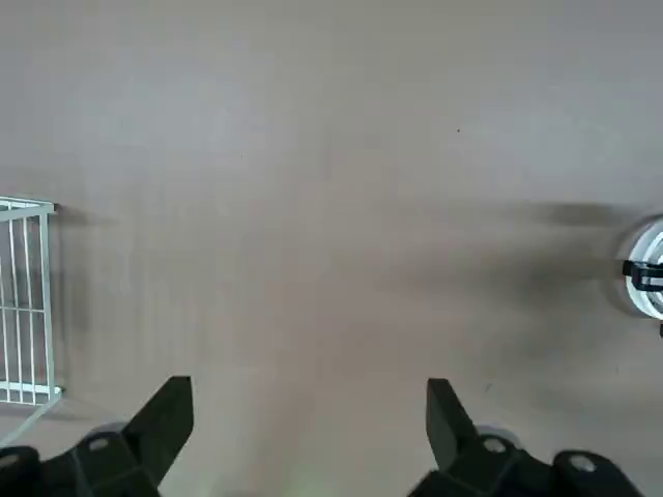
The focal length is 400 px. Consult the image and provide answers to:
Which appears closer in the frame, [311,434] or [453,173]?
[453,173]

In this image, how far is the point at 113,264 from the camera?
597mm

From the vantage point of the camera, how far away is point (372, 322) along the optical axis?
2.010ft

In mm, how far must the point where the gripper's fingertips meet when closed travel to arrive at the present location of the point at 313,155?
447

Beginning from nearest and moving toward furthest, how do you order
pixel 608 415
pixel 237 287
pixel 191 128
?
pixel 191 128
pixel 237 287
pixel 608 415

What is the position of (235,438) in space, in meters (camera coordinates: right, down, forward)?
(-0.161, 0.304, 0.658)

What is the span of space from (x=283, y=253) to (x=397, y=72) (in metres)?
0.294

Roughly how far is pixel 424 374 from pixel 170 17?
625mm

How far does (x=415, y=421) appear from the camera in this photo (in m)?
0.648

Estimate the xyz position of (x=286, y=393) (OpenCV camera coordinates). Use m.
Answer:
(-0.075, 0.223, 0.640)

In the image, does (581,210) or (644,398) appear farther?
(644,398)

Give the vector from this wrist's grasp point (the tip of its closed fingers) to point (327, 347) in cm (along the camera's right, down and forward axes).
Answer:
(0.0, 9.3, 46.6)

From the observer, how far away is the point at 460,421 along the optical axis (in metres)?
0.108

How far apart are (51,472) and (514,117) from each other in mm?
601

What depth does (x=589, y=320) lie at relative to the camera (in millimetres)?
608

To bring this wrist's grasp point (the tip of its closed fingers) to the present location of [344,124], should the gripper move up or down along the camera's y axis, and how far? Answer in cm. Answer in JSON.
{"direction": "up", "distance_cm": 22.9}

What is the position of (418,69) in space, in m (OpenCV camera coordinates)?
(0.113, -0.247, 0.535)

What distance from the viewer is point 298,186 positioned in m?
0.570

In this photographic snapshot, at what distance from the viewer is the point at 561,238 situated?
58.2 cm

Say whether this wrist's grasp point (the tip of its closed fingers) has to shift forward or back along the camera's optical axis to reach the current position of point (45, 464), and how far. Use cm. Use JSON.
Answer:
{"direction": "back", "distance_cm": 5.8}

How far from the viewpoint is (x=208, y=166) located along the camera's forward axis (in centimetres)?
56.5

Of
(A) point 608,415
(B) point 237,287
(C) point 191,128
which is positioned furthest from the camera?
(A) point 608,415

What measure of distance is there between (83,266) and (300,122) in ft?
1.276

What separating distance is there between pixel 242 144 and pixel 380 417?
1.549 feet

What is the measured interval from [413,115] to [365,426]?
1.588 ft

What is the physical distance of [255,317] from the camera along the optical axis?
613 mm

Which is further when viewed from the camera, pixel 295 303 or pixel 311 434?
pixel 311 434
